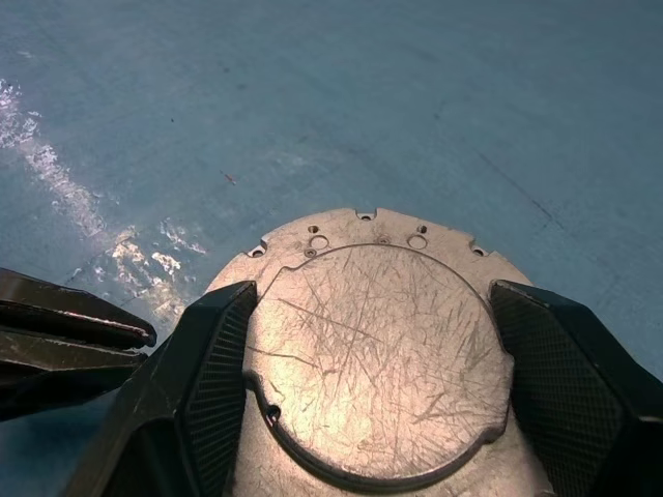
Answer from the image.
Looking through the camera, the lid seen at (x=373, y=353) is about 0.092 metres away.
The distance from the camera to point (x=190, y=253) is 0.157 metres.
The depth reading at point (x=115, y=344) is 0.099 metres.
